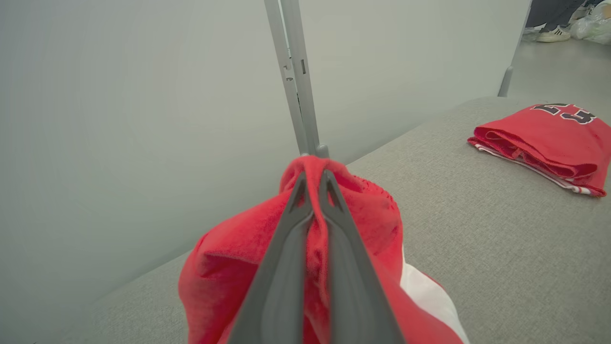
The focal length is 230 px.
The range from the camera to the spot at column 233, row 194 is 65.6 centimeters.
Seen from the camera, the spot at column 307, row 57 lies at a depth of 57.6 centimeters.
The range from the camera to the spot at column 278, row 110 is 60.3 centimeters.
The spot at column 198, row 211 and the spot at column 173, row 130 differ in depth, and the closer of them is the spot at column 173, row 130.
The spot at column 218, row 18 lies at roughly 44.3 centimeters from the camera.
